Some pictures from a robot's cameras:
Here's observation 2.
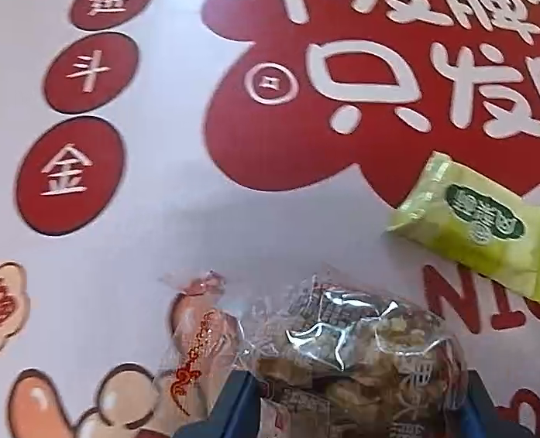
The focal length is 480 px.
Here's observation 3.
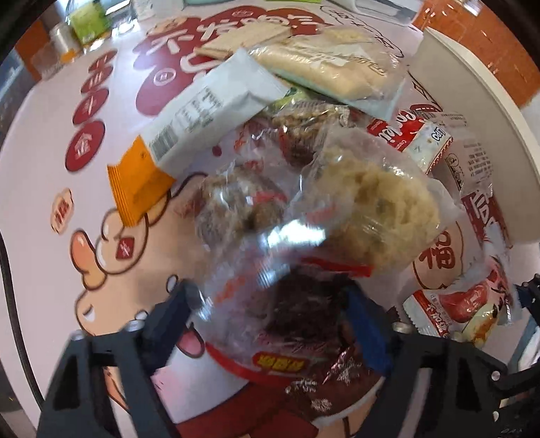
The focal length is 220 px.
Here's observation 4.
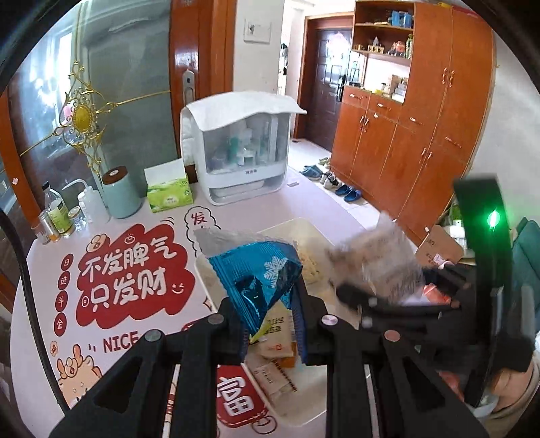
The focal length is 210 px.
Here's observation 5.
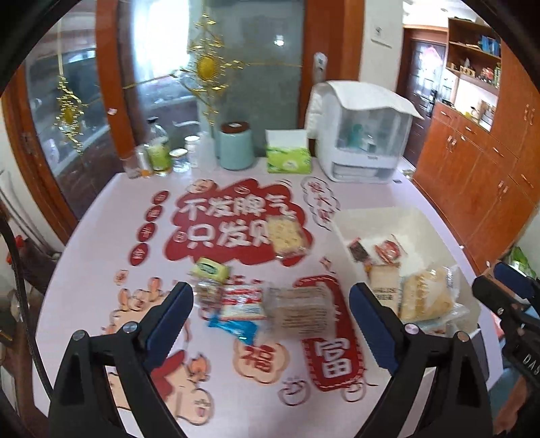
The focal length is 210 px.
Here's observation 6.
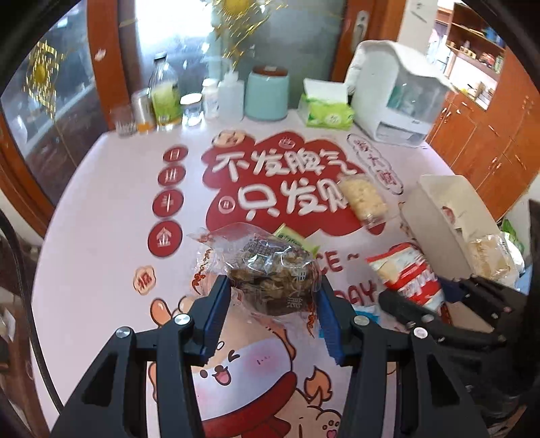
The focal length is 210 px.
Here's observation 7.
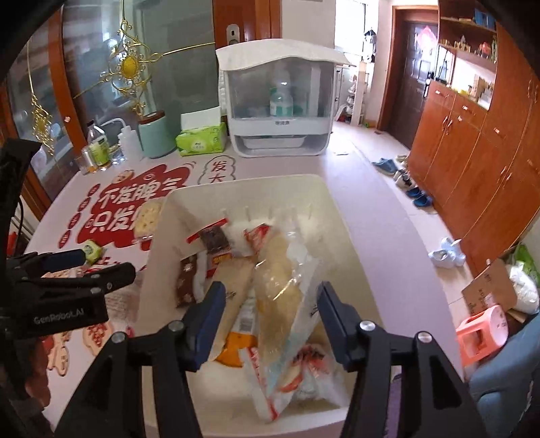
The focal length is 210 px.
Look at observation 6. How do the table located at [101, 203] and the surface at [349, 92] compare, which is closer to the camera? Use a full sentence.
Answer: Comparing the table located at [101, 203] and the surface at [349, 92], the smaller distance from the camera belongs to the table located at [101, 203].
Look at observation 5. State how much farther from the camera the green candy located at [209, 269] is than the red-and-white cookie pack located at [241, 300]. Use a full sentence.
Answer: From the viewpoint, the green candy located at [209, 269] is farther than the red-and-white cookie pack located at [241, 300] by approximately 5.0 cm.
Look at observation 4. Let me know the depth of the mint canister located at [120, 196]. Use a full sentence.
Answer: The distance between the lens and the mint canister located at [120, 196] is 47.7 cm.
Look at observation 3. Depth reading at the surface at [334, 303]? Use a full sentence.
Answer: The surface at [334, 303] sits 10.1 cm from the camera.
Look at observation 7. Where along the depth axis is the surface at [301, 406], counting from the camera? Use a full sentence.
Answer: The surface at [301, 406] sits 15.8 cm from the camera.
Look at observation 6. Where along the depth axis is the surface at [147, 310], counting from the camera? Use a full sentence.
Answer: The image puts the surface at [147, 310] at a depth of 21.0 cm.
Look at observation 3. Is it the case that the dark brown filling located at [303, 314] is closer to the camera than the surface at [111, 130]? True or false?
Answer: true
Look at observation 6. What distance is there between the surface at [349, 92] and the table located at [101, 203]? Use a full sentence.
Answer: The actual distance between the surface at [349, 92] and the table located at [101, 203] is close to 67.6 cm.
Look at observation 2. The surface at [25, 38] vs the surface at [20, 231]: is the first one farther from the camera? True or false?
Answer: true
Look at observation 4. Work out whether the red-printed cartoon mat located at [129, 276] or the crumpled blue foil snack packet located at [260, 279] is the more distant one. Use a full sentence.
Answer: Of the red-printed cartoon mat located at [129, 276] and the crumpled blue foil snack packet located at [260, 279], the one with the larger depth is the red-printed cartoon mat.
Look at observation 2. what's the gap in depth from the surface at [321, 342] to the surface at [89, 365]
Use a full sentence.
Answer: The surface at [89, 365] is farther from the camera than the surface at [321, 342] by 4.8 cm.
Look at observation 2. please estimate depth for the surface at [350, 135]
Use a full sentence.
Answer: The camera is separated from the surface at [350, 135] by 21.8 cm.
